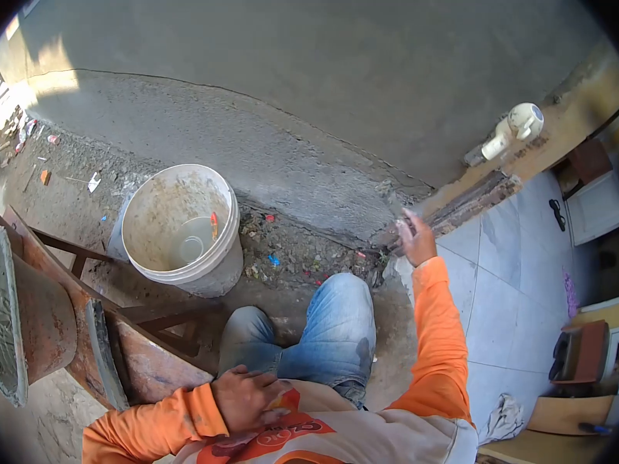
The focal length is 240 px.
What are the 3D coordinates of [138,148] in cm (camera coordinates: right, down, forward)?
(-73.3, -36.5, 78.0)

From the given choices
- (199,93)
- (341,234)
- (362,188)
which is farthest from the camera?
(341,234)

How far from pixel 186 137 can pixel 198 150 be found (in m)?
0.07

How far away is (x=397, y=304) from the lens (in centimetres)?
72.1

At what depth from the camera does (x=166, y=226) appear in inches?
26.68

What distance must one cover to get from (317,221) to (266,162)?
0.981 ft

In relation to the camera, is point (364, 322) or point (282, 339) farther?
point (282, 339)

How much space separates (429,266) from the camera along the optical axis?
0.38 meters

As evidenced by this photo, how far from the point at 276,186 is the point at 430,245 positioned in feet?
1.53

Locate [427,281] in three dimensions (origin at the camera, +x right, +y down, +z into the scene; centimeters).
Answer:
(21.4, 8.9, 38.7)

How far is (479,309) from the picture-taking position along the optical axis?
74.4 centimetres

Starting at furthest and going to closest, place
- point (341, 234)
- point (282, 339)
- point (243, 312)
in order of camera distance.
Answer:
point (341, 234), point (282, 339), point (243, 312)

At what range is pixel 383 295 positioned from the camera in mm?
729

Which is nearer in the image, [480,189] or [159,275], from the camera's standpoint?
[480,189]

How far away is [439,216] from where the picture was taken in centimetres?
52.4

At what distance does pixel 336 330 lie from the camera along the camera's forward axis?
0.48 m

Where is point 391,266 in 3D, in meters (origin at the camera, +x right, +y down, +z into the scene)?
(0.283, 0.117, 0.786)

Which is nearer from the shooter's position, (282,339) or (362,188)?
(362,188)

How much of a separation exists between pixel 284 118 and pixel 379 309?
612 mm

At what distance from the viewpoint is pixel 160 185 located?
563 mm

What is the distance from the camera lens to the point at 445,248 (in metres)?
0.83

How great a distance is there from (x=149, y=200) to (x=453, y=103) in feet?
2.41

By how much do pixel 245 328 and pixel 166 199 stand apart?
441 mm
